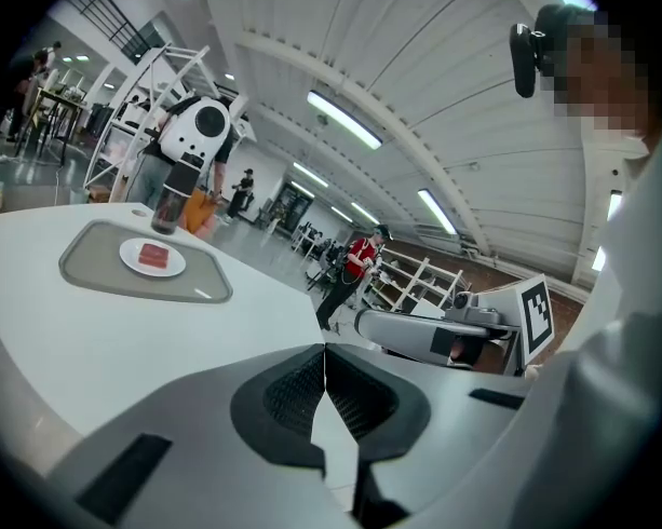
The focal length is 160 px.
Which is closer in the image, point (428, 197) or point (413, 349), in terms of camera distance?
point (413, 349)

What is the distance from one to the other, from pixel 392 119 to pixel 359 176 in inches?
78.48

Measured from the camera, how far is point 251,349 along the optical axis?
262 millimetres

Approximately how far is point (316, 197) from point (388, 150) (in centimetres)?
254.9

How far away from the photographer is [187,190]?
361 mm

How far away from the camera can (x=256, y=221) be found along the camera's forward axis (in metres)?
4.792

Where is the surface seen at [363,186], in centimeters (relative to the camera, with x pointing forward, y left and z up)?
(405.9, -87.5, 208.8)

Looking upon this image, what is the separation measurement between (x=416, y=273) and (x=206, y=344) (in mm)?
4166

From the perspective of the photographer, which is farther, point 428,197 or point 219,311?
point 428,197

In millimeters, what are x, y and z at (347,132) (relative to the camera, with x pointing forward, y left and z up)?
(2483, -316, 2420)

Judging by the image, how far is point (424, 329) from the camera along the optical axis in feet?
0.378

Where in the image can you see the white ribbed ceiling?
[435, 102]

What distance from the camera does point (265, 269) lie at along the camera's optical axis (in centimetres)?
286.2

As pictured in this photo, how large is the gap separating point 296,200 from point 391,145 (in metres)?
3.055

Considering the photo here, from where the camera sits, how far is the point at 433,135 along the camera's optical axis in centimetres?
156.5

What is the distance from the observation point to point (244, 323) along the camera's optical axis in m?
0.311

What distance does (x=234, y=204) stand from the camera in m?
4.141

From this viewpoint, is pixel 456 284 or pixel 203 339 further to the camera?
pixel 456 284
